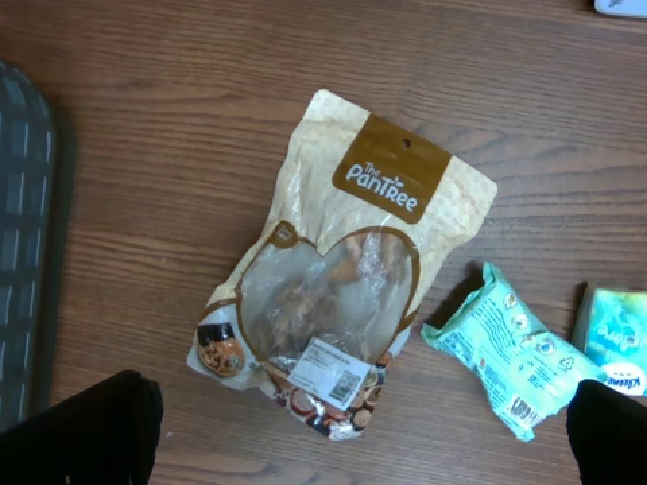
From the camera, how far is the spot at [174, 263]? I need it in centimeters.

35.7

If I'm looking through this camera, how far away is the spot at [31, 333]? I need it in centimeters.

33.0

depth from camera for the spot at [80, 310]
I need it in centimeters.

36.9

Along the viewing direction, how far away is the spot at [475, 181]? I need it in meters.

0.318

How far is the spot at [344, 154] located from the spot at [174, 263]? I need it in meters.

0.161

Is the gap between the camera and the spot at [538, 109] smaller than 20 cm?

no

